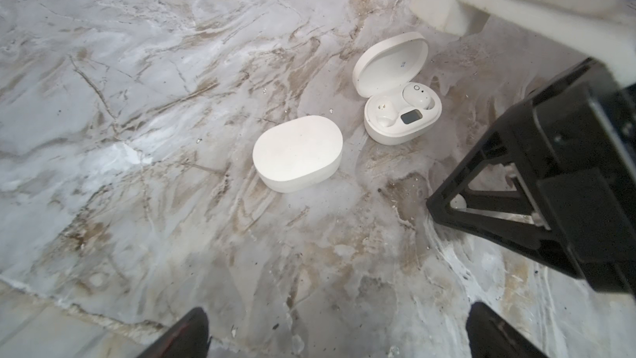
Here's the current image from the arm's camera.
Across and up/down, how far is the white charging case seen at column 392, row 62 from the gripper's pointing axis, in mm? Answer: right by 43, up by 70
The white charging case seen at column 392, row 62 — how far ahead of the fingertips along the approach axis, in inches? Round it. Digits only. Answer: 6
